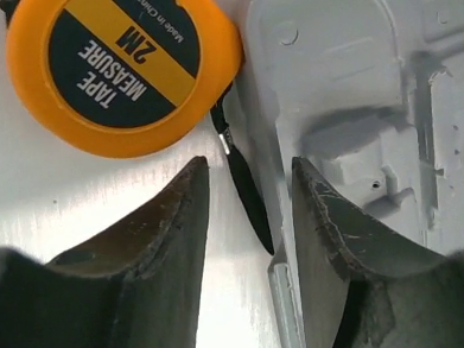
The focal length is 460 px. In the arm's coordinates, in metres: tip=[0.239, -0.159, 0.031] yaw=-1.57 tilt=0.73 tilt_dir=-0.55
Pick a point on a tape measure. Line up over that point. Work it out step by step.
Tape measure: at (125, 52)
Going straight down, the gripper lands at: (226, 150)
Error right in the picture ≈ -0.035 m
Error up in the picture ≈ 0.040 m
Picture right, in the arm's axes = (cos(yaw), sin(yaw)) = (cos(-1.57), sin(-1.57)) = (0.001, -1.000)
Picture up, in the arm's axes = (-sin(yaw), cos(yaw)) = (1.000, 0.001)
Move = error right * picture right + error up * picture up = -0.035 * (0.001, -1.000) + 0.040 * (1.000, 0.001) = (0.040, 0.035) m
New position = tip + move = (0.239, -0.159) + (0.040, 0.035) = (0.279, -0.124) m
Distance to move = sqrt(0.040^2 + 0.035^2) = 0.053 m
Lined up before moving (within 0.02 m)? 0.053 >= 0.02, so no
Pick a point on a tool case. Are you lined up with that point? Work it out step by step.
Tool case: at (393, 70)
Going straight down, the gripper lands at: (226, 150)
Error right in the picture ≈ 0.074 m
Error up in the picture ≈ 0.023 m
Picture right, in the arm's axes = (cos(yaw), sin(yaw)) = (cos(-1.57), sin(-1.57)) = (0.001, -1.000)
Picture up, in the arm's axes = (-sin(yaw), cos(yaw)) = (1.000, 0.001)
Move = error right * picture right + error up * picture up = 0.074 * (0.001, -1.000) + 0.023 * (1.000, 0.001) = (0.023, -0.074) m
New position = tip + move = (0.239, -0.159) + (0.023, -0.074) = (0.262, -0.233) m
Distance to move = sqrt(0.023^2 + (-0.074)^2) = 0.077 m
Lined up (within 0.02 m)? 0.077 >= 0.02, so no
